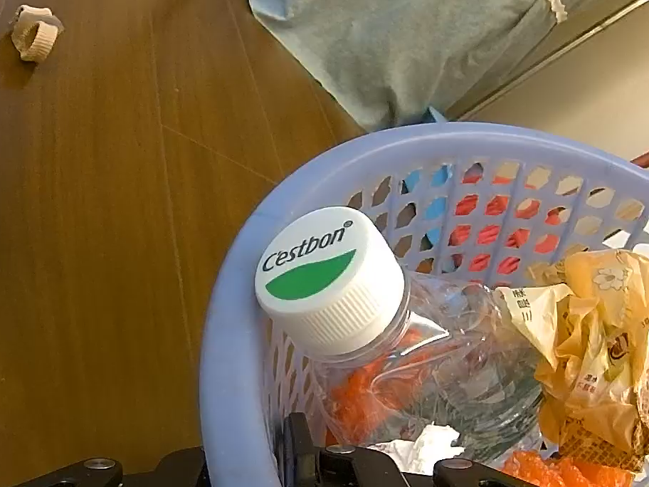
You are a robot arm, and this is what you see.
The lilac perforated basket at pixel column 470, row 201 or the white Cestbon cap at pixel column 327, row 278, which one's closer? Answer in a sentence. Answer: Between the white Cestbon cap at pixel column 327, row 278 and the lilac perforated basket at pixel column 470, row 201, the one more in the foreground is the white Cestbon cap.
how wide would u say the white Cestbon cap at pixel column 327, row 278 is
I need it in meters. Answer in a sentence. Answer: A grasp on the white Cestbon cap at pixel column 327, row 278 requires a jaw opening of about 0.030 m.
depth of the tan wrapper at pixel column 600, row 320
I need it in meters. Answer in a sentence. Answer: The depth of the tan wrapper at pixel column 600, row 320 is 0.140 m.
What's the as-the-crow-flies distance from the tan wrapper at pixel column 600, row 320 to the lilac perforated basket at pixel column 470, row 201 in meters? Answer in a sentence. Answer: As the crow flies, the tan wrapper at pixel column 600, row 320 to the lilac perforated basket at pixel column 470, row 201 is 0.081 m.
